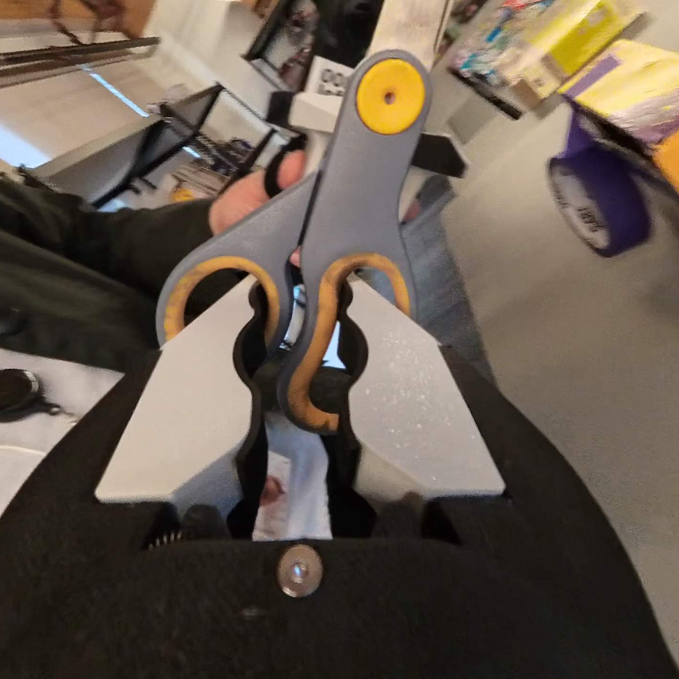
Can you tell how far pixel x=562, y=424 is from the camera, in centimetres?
approximately 32.9 centimetres
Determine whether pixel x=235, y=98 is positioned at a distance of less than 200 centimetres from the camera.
nope
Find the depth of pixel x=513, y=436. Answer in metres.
approximately 0.078 metres
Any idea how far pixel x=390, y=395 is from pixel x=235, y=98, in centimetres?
approximately 490.8 centimetres
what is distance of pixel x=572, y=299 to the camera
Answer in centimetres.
approximately 38.2 centimetres
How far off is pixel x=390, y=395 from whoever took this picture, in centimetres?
approximately 8.4 centimetres
